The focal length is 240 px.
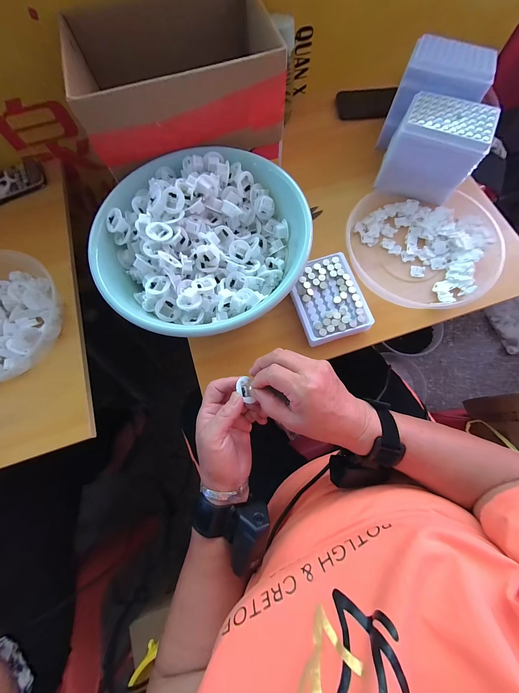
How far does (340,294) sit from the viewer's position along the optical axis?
15.25 inches

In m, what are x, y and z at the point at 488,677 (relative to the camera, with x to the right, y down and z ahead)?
(0.125, 0.180, 0.130)

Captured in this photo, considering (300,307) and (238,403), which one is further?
(300,307)

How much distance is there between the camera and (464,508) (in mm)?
277

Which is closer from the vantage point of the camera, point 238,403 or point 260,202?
point 238,403

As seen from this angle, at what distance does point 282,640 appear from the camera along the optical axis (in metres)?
0.182

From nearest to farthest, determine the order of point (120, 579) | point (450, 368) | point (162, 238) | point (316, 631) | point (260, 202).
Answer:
point (316, 631), point (162, 238), point (260, 202), point (120, 579), point (450, 368)

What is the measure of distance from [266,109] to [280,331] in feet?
1.147

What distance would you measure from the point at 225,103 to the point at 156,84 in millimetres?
96

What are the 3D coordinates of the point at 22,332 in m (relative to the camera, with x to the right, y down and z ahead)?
(-0.422, -0.025, 0.427)

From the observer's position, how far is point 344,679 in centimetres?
15.4

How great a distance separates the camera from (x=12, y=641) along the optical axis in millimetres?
400

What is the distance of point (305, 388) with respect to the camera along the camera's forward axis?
0.245 metres

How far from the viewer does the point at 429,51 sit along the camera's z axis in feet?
1.337

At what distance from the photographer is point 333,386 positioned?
265mm

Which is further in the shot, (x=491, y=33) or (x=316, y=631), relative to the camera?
(x=491, y=33)

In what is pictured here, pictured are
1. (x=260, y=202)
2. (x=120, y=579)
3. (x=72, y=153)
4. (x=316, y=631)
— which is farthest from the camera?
(x=120, y=579)

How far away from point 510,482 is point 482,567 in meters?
0.150

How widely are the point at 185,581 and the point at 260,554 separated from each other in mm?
106

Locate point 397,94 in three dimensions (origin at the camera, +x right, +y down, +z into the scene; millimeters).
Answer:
(256, -464, 443)

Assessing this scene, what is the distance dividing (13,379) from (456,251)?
815 mm

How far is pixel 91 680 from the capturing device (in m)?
0.517
